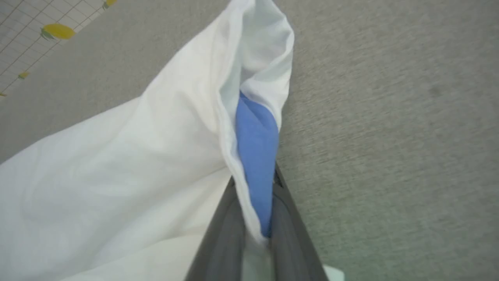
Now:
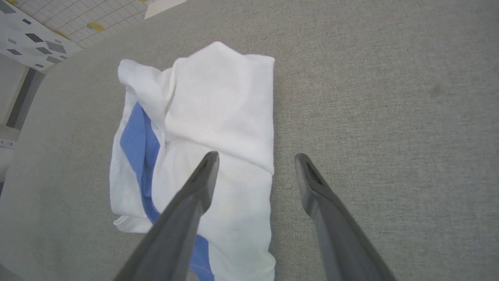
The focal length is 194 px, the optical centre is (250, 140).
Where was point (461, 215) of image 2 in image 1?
[398, 234]
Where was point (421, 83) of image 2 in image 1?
[312, 58]
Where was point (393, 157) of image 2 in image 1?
[294, 167]
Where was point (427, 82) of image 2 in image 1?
[319, 55]
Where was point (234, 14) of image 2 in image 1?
[114, 29]
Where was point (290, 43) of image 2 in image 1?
[167, 46]
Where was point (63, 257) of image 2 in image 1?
out of view
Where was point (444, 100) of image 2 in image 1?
[343, 73]
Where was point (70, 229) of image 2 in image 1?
out of view
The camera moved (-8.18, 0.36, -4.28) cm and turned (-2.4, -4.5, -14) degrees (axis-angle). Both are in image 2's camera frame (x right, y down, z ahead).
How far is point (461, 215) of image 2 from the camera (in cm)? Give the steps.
Match in image 1: (398, 234)
Lens distortion: too large to triangulate
Depth by eye ≈ 12.4 cm
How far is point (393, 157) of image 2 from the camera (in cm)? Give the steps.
Match in image 1: (294, 167)
Lens distortion: small
With the camera's turn undone = (294, 167) rotated by (2.4, 4.5, 14) degrees = (303, 171)
Shift in x = 303 − 393 = -90 px
Pixels from centre = 303 − 250 = 53 px
Depth = (focal length × move right − pixels from centre × move ahead) / shift = (194 × (-8.18) − 53 × (-4.28)) / (-90) = (-1586.92 − (-226.84)) / (-90) = -1360.08 / (-90) = 15.1 cm
